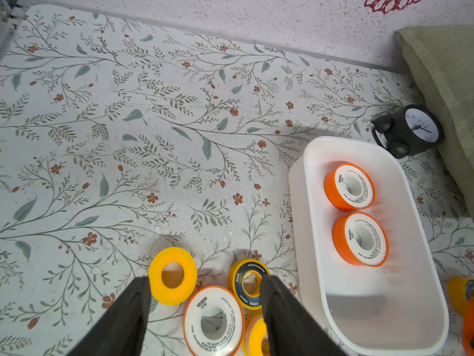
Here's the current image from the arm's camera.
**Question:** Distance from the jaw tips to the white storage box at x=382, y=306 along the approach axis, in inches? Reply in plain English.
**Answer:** 4.4 inches ahead.

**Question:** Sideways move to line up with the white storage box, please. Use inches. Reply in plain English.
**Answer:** Just about 9.4 inches to the right.

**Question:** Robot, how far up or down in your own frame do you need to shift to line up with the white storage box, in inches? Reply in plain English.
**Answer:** I'd say 7.8 inches down.

